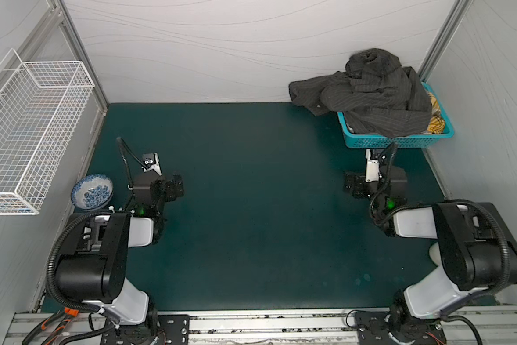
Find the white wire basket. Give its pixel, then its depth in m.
(5, 153), 0.698 m
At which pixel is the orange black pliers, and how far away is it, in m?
(50, 337), 0.723 m
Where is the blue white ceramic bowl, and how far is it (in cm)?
(92, 193), 98.0 cm
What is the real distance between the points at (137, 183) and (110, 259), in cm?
28.3
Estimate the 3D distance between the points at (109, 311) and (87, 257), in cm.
12.8
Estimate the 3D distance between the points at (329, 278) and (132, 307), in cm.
49.4
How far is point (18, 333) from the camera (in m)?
0.76
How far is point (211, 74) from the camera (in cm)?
116.7
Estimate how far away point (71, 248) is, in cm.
47.7
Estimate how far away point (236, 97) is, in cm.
123.9
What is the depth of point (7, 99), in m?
0.73
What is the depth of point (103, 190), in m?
0.98
